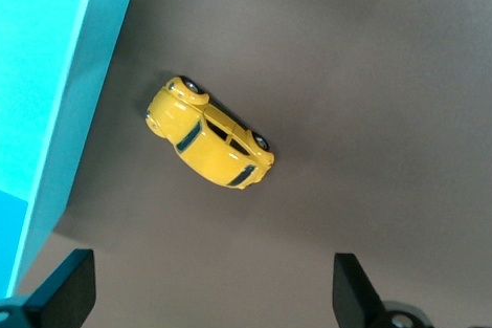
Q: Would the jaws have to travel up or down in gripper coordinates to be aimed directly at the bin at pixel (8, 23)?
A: up
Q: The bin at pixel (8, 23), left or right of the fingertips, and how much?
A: left: 16.5 cm
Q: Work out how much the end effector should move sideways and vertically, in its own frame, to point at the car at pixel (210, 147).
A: left: 1.2 cm / up: 3.2 cm
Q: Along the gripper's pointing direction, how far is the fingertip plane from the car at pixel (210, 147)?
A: about 13.4 cm
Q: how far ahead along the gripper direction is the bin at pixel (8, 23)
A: about 15.0 cm
